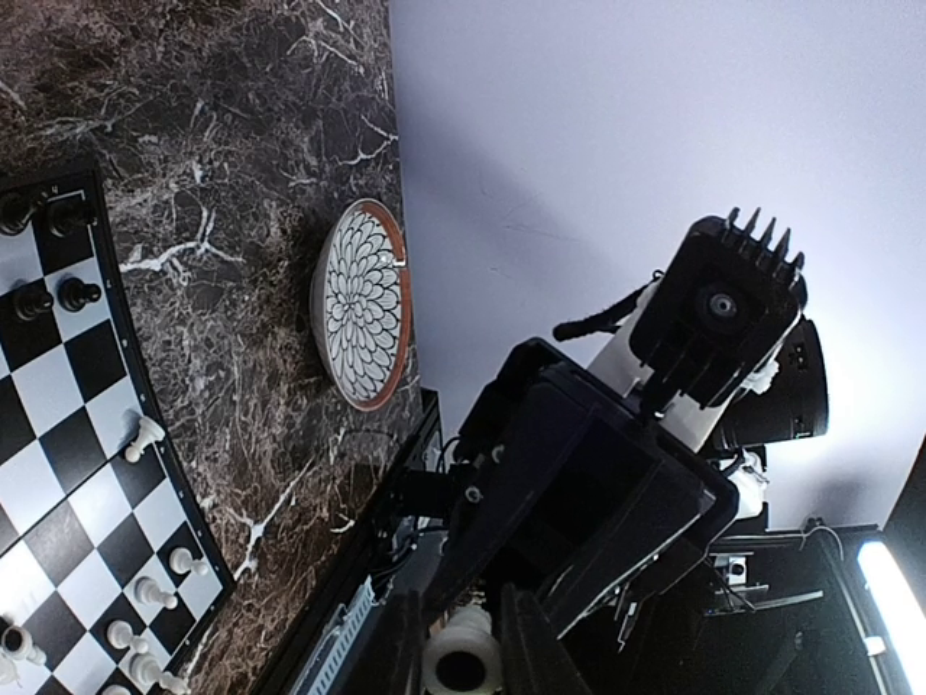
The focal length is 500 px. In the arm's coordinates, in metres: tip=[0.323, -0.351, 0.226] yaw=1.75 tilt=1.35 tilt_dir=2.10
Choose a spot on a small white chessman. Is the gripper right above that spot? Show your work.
Small white chessman: pixel (181, 558)
Spot straight below the gripper: (461, 613)
Offset right in the picture: about 0.100 m, ignoring height (the point only appears left of the landing spot because of the viewpoint)
Offset up in the picture: about -0.074 m, ignoring height (the point only appears above the landing spot because of the viewpoint)
Picture right, in the arm's axes = (cos(yaw), sin(yaw)) = (cos(1.75), sin(1.75)) = (-0.178, 0.984)
Picture up, in the arm's axes = (-sin(yaw), cos(yaw)) = (-0.984, -0.178)
Move = offset right * picture right + offset up * picture up = 0.100 * (-0.178, 0.984) + (-0.074) * (-0.984, -0.178) = (0.055, 0.112) m
New position = tip + move = (0.323, -0.351) + (0.055, 0.112) = (0.378, -0.239) m
Length of the move = sqrt(0.055^2 + 0.112^2) = 0.125 m
Lined up (within 0.02 m)? 0.125 >= 0.02, so no
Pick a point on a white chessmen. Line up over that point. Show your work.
White chessmen: pixel (152, 433)
Spot straight below the gripper: (461, 613)
Offset right in the picture: about 0.088 m, ignoring height (the point only appears left of the landing spot because of the viewpoint)
Offset up in the picture: about 0.004 m
Picture right, in the arm's axes = (cos(yaw), sin(yaw)) = (cos(1.75), sin(1.75)) = (-0.178, 0.984)
Picture up, in the arm's axes = (-sin(yaw), cos(yaw)) = (-0.984, -0.178)
Move = offset right * picture right + offset up * picture up = 0.088 * (-0.178, 0.984) + 0.004 * (-0.984, -0.178) = (-0.020, 0.086) m
New position = tip + move = (0.323, -0.351) + (-0.020, 0.086) = (0.303, -0.265) m
Length of the move = sqrt((-0.020)^2 + 0.086^2) = 0.088 m
Lined up to begin with (within 0.02 m)? 0.088 >= 0.02, so no
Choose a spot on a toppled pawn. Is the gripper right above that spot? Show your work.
Toppled pawn: pixel (75, 293)
Spot straight below the gripper: (461, 613)
Offset right in the picture: about 0.046 m, ignoring height (the point only appears left of the landing spot because of the viewpoint)
Offset up in the picture: about 0.076 m
Picture right, in the arm's axes = (cos(yaw), sin(yaw)) = (cos(1.75), sin(1.75)) = (-0.178, 0.984)
Picture up, in the arm's axes = (-sin(yaw), cos(yaw)) = (-0.984, -0.178)
Move = offset right * picture right + offset up * picture up = 0.046 * (-0.178, 0.984) + 0.076 * (-0.984, -0.178) = (-0.083, 0.032) m
New position = tip + move = (0.323, -0.351) + (-0.083, 0.032) = (0.240, -0.319) m
Length of the move = sqrt((-0.083)^2 + 0.032^2) = 0.089 m
Lined up (within 0.02 m)? 0.089 >= 0.02, so no
